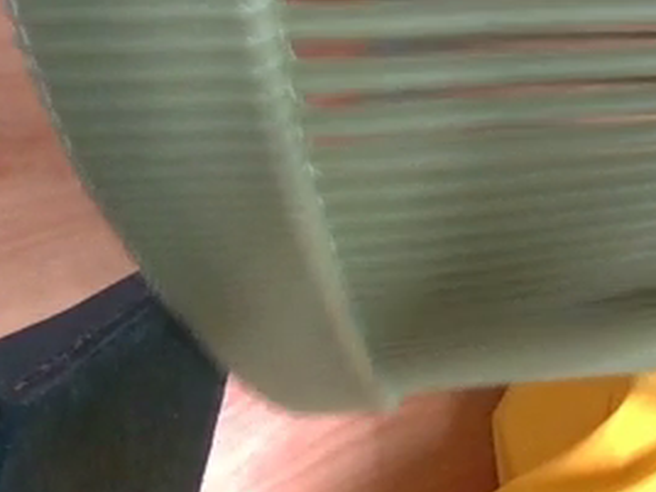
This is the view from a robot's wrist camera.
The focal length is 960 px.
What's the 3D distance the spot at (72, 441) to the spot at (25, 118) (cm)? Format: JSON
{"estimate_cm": 17.2}
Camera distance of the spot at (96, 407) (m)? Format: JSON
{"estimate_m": 0.107}
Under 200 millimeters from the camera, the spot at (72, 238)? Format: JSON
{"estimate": false}
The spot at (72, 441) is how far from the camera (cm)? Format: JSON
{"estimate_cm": 10.2}
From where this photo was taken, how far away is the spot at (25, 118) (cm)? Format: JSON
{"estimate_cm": 25.8}
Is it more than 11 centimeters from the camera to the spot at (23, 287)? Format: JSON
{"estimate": true}
